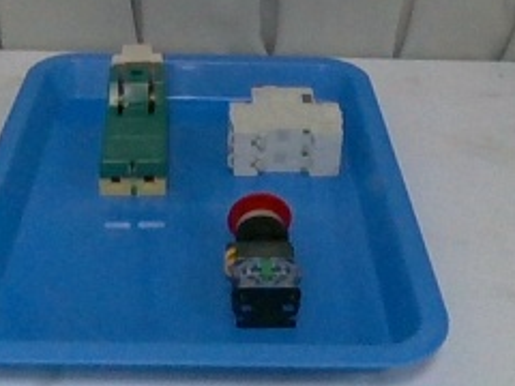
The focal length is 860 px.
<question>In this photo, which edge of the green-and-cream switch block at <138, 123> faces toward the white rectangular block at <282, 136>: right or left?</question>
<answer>right</answer>
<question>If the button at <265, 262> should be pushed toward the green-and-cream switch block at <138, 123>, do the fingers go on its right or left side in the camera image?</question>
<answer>right</answer>
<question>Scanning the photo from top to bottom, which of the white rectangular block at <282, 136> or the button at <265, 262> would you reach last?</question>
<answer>the button</answer>
